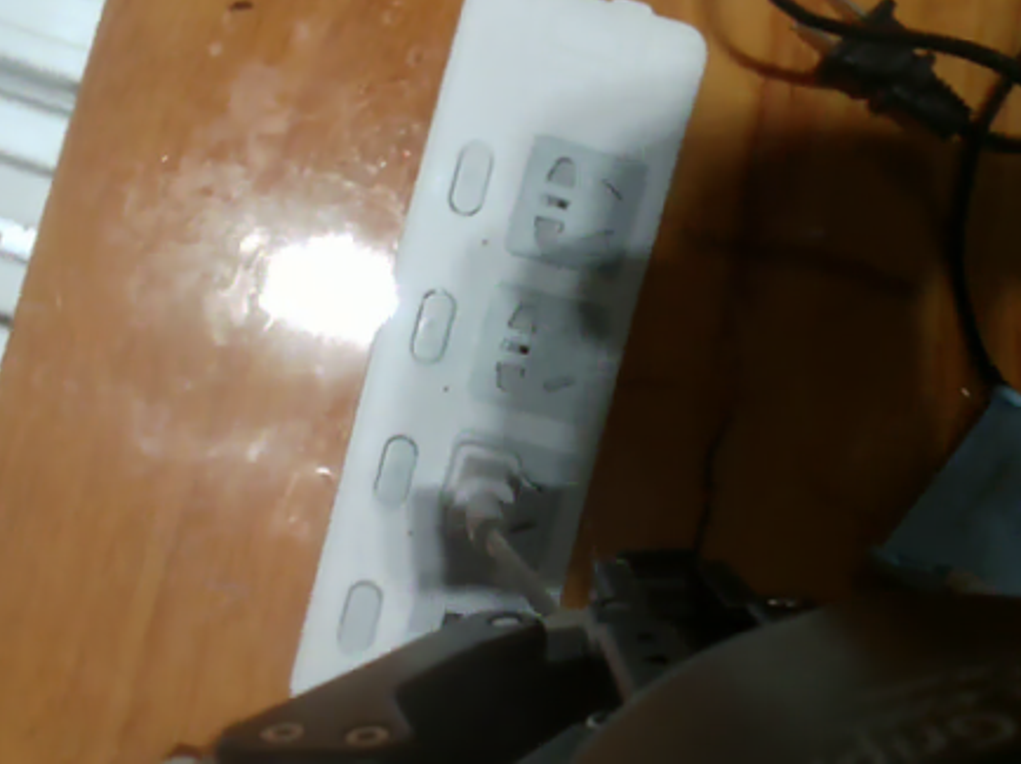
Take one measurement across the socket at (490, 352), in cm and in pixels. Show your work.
Physical size ≈ 6.7 cm
Endpoints: (384, 324), (613, 386)
Size in the image = √((613 - 384)² + (386 - 324)²) = 237 px
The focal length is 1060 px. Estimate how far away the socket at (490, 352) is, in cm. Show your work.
Distance from the camera = focal length · physical size / size in the image = 1060 · 6.7 / 237 = 30.0 cm
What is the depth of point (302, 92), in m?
0.323
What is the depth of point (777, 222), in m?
0.332
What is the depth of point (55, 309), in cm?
32.3
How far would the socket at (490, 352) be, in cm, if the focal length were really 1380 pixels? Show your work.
Distance from the camera = focal length · physical size / size in the image = 1380 · 6.7 / 237 = 39.0 cm
